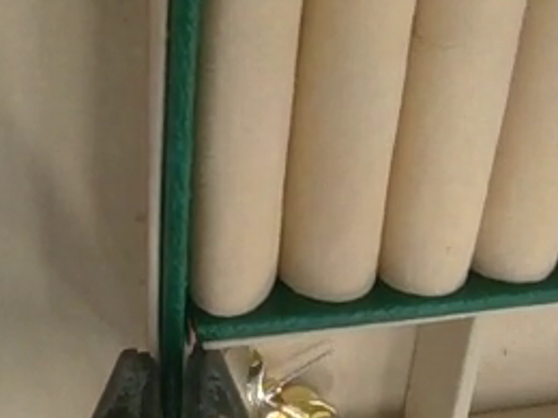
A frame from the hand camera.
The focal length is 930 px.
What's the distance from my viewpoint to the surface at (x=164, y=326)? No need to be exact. 13 cm
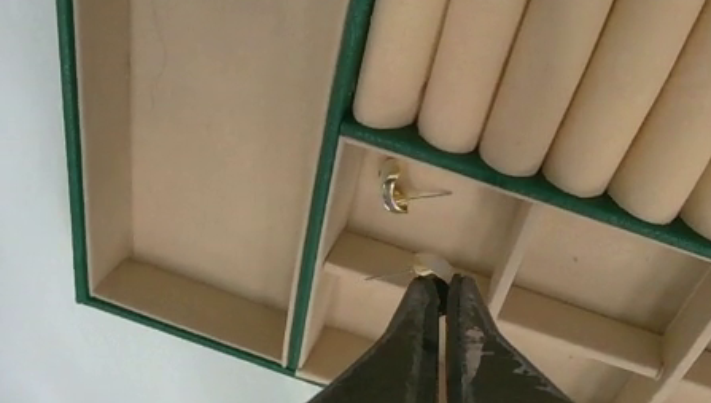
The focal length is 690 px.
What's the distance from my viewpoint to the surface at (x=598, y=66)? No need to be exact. 13 cm
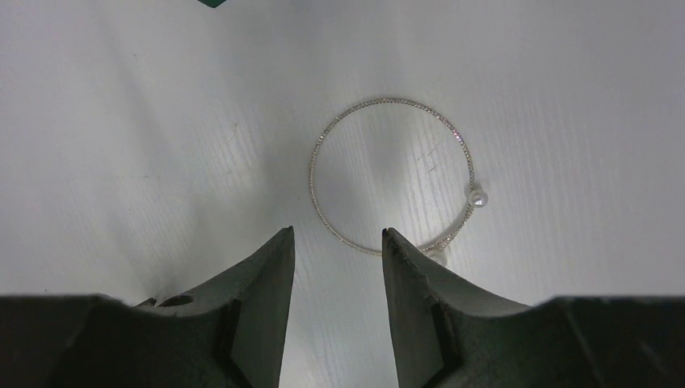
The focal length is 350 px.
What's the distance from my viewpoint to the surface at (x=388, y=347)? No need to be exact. 26 cm
